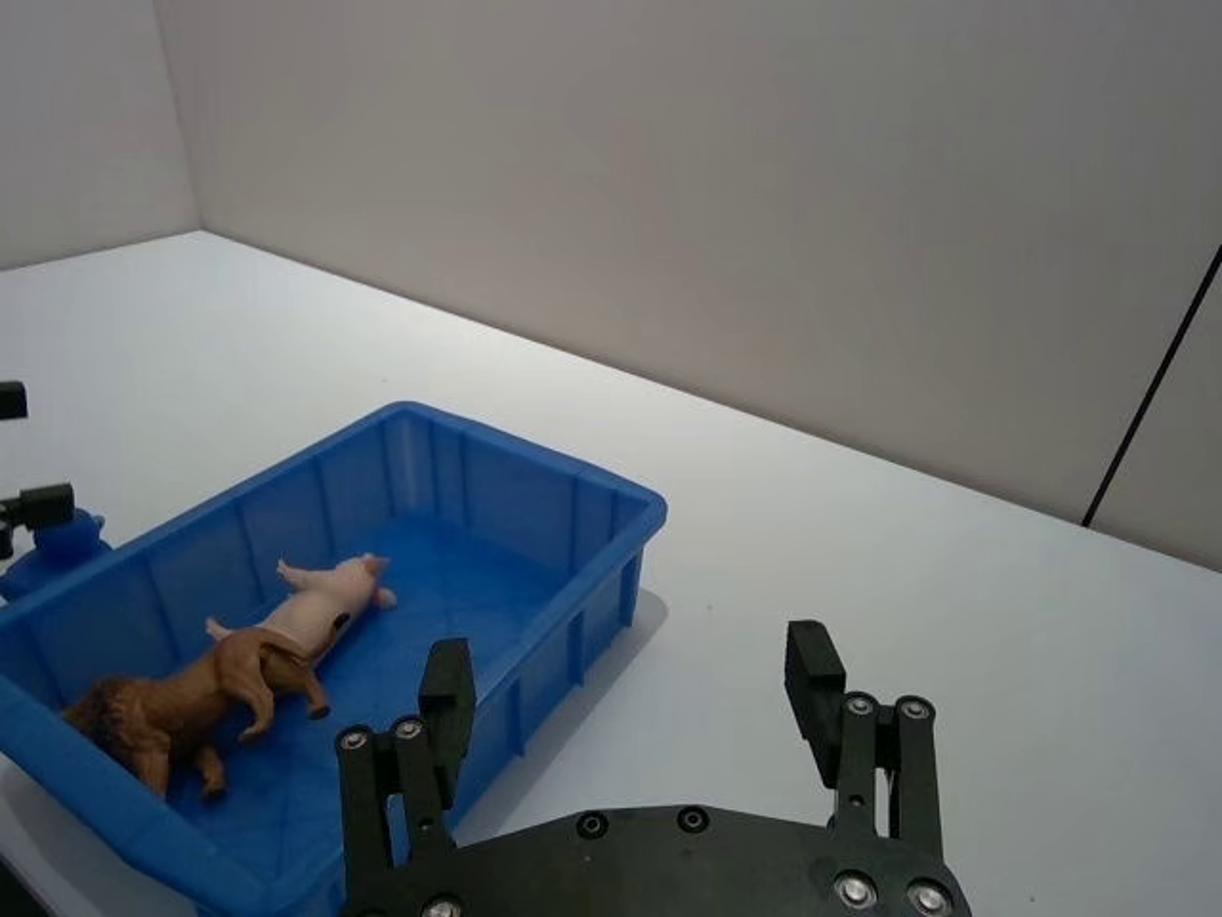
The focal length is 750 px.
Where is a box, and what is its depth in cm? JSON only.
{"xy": [518, 480], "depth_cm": 40.8}
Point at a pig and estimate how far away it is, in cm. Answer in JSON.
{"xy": [316, 608], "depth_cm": 34.8}
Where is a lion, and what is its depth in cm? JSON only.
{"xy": [193, 698], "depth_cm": 29.5}
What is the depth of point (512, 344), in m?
0.67
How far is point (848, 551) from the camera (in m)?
0.46
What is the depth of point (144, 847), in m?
0.21
